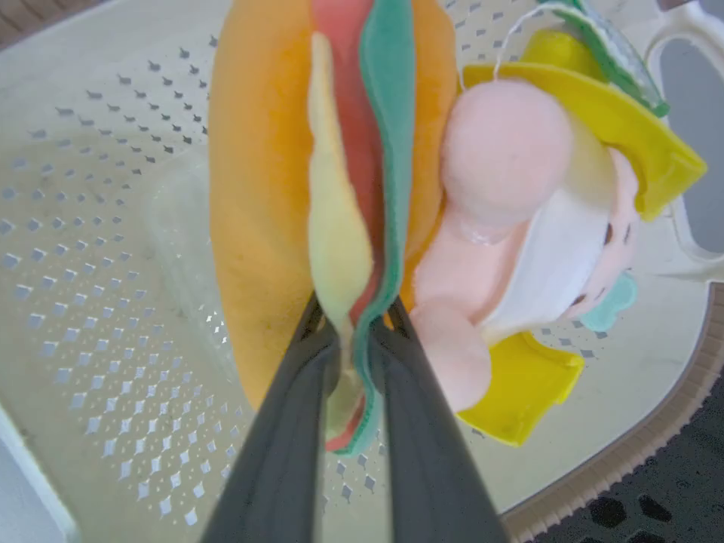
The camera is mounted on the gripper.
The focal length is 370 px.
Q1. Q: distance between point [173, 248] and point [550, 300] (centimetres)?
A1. about 24.7 centimetres

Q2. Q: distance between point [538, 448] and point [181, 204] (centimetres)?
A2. about 26.6 centimetres

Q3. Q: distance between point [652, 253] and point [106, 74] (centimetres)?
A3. about 26.2 centimetres

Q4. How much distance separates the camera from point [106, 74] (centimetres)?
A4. about 14.1 centimetres

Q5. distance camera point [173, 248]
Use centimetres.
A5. about 26.5 centimetres

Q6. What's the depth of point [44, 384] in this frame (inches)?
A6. about 5.8 inches

